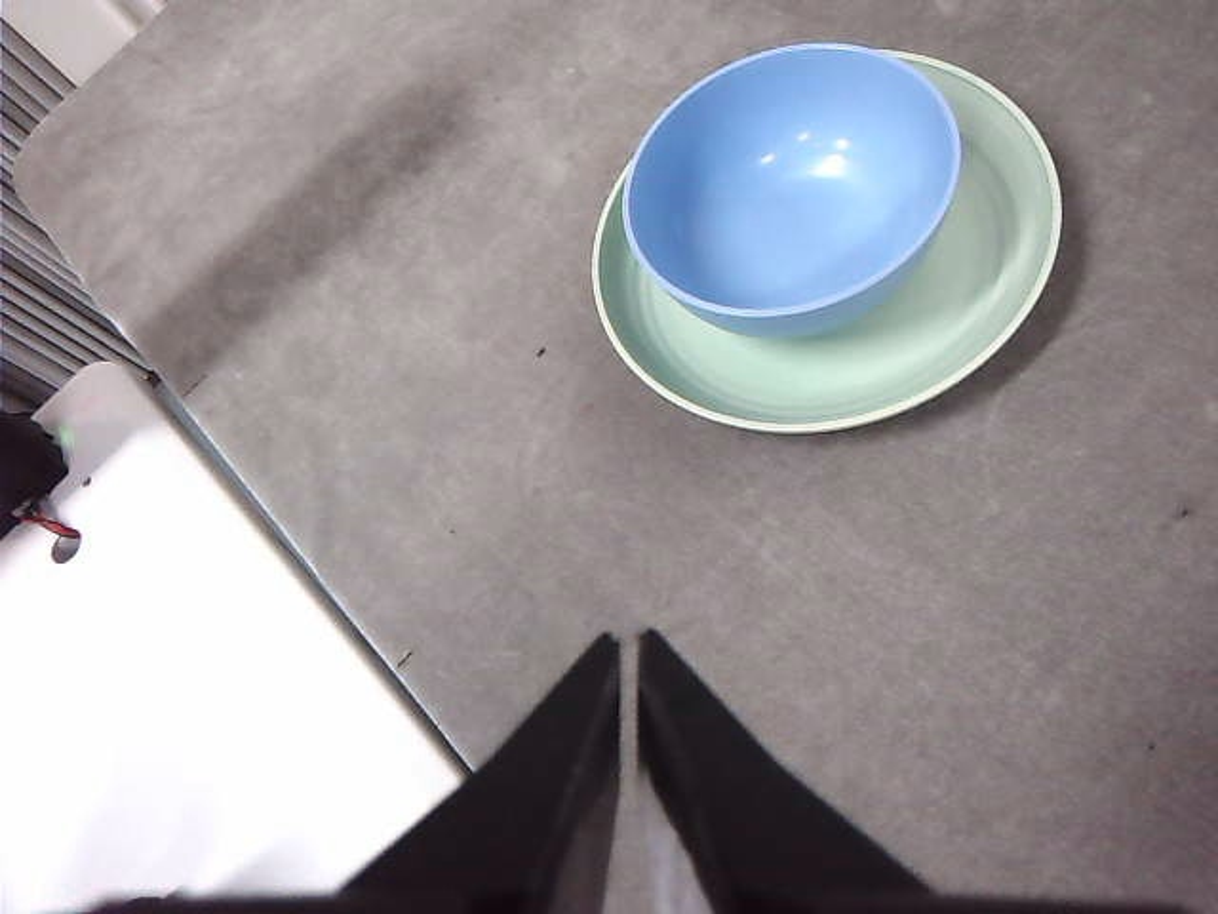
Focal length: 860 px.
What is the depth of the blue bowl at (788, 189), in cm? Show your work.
Physical span ≈ 13.6 cm
Edge pixels: (700, 314), (880, 52)
Span in the image = √((880 - 700)² + (314 - 52)²) = 318 px
Depth = focal length · physical span / span in the image = 860 · 13.6 / 318 = 36.8 cm
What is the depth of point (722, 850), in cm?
7.1
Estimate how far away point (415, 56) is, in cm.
54.2
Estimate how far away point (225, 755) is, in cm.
38.3
